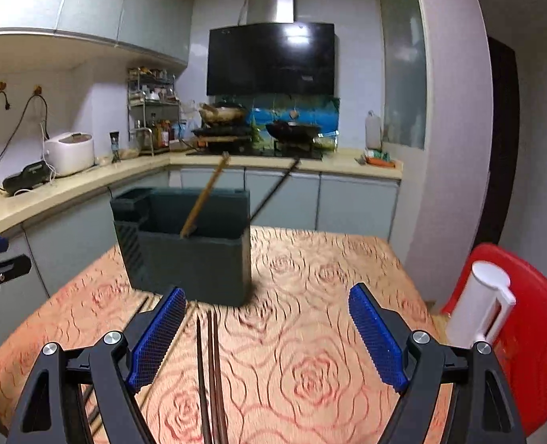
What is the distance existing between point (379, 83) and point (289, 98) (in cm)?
62.9

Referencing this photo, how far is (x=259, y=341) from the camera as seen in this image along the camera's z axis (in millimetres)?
291

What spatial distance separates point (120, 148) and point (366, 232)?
148.9 centimetres

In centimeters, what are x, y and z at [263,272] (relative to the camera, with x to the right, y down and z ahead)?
(-1.9, 9.3, 44.2)

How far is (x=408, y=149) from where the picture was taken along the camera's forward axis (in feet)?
3.063

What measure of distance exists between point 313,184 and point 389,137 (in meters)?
0.632

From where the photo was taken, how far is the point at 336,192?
1117mm

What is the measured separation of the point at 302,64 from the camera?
1.293 meters

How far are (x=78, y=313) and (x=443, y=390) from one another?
1.762 ft

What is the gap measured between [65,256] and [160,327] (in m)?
0.869

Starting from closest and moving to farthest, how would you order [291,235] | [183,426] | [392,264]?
[183,426], [392,264], [291,235]

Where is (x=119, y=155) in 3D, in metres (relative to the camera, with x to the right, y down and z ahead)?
(-0.883, -0.388, 1.178)

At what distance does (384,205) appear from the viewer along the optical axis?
109.2cm

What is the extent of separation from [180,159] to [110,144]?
1.572ft

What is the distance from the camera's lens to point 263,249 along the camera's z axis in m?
0.528

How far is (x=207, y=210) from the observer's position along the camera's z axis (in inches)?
13.42

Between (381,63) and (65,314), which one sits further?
(381,63)

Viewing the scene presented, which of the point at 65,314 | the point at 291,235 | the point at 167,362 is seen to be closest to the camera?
the point at 167,362

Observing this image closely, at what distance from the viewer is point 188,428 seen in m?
0.165

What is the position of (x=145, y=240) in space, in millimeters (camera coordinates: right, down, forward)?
(-185, 26, 322)

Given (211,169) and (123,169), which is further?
(211,169)

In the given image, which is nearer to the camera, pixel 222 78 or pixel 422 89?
pixel 422 89

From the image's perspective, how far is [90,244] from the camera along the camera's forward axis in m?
0.743
